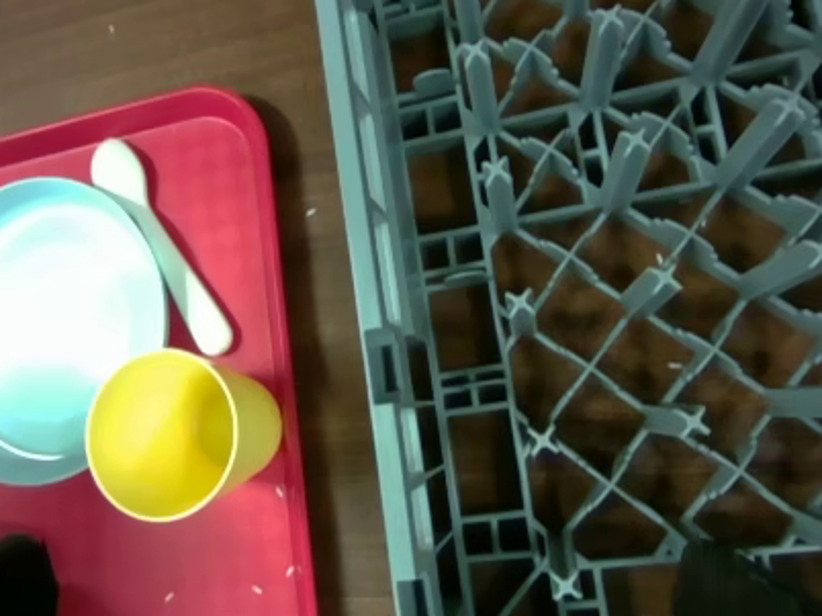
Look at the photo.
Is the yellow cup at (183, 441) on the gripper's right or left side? Left
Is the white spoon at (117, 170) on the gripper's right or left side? Left
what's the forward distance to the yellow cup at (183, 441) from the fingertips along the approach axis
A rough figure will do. 23 centimeters
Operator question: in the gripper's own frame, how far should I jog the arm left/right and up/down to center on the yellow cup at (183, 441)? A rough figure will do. Left 10 centimeters, down 13 centimeters
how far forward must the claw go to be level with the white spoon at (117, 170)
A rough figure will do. 33 centimeters
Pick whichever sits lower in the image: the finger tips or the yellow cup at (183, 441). The finger tips
